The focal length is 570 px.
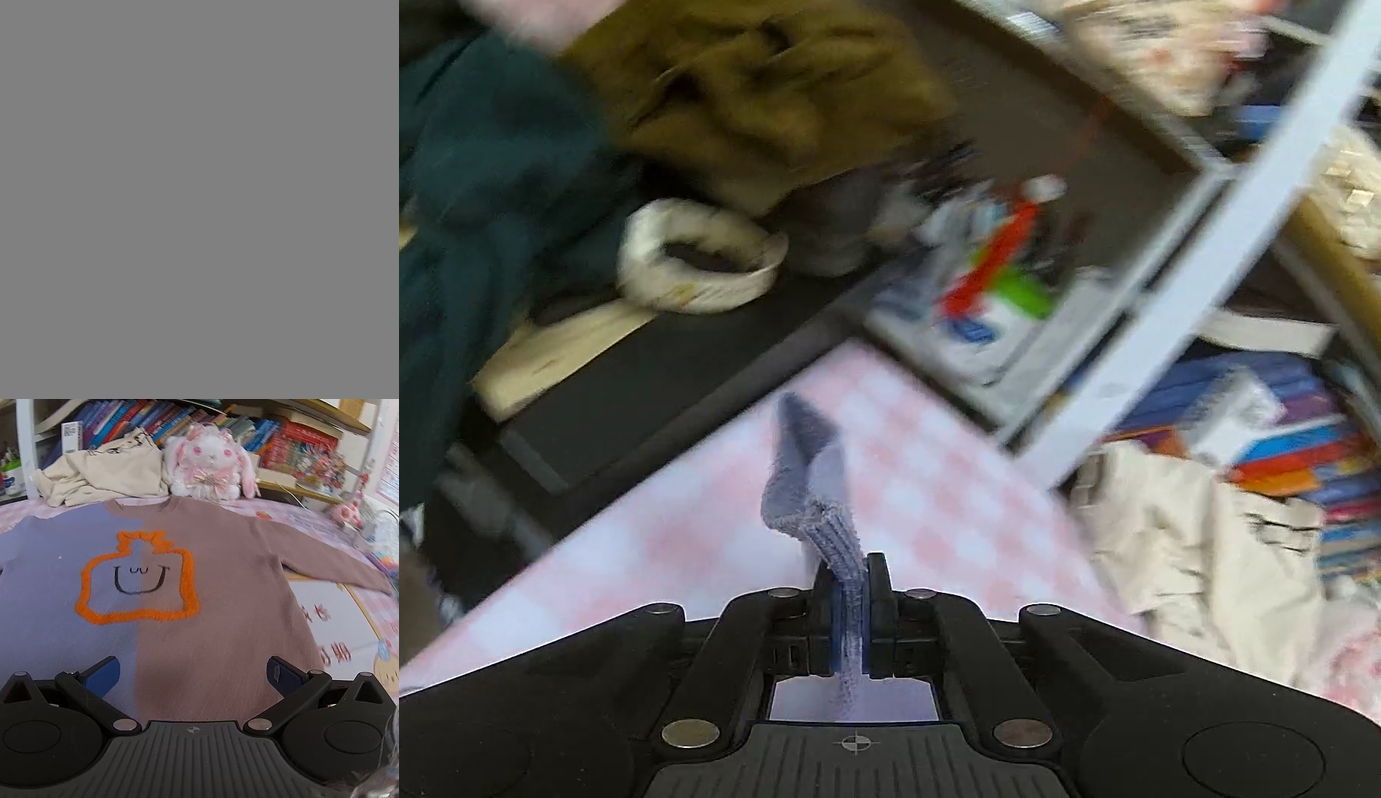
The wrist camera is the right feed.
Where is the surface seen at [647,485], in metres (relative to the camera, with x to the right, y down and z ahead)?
(-0.105, 0.037, 0.228)

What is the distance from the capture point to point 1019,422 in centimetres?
50.0

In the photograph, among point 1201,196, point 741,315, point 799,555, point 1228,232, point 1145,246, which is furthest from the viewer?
point 1145,246

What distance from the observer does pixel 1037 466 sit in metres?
0.46

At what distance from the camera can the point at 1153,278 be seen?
17.41 inches

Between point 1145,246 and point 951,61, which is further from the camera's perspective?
point 951,61

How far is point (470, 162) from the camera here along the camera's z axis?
19.0 cm

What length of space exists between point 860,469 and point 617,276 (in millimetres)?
174

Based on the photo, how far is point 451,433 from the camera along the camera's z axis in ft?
0.60

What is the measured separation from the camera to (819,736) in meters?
0.06

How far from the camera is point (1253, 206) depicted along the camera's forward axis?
0.34 metres

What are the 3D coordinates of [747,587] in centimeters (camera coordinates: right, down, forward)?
(-5.8, 7.8, 22.0)

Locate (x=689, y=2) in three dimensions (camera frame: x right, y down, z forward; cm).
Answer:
(-10.9, -22.8, 25.0)

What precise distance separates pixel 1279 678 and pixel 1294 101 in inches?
19.61

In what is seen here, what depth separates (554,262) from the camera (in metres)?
0.23

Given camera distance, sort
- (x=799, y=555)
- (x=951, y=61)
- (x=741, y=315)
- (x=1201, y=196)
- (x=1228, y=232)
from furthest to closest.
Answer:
(x=951, y=61), (x=1201, y=196), (x=1228, y=232), (x=741, y=315), (x=799, y=555)

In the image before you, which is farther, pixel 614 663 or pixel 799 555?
pixel 799 555

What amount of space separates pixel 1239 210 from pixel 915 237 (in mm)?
319

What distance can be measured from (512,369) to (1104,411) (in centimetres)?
40.1

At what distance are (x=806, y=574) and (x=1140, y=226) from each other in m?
0.50

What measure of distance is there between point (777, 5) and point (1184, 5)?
289mm

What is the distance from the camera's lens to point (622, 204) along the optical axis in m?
0.27

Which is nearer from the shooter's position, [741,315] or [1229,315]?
[741,315]
